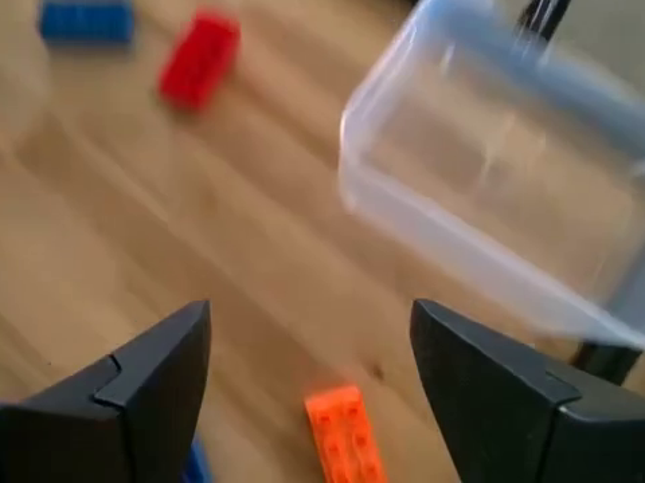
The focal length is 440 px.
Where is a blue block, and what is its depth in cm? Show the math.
Location: (75, 22)
Endpoints: (40, 22), (133, 22)
Span in the image = 133 - 40 = 93 px
Actual span: about 6.5 cm
Depth = focal length * actual span / span in the image = 440 * 6.5 / 93 = 30.8 cm
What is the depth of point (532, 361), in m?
0.072
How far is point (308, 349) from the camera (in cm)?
27.4
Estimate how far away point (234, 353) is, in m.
0.273
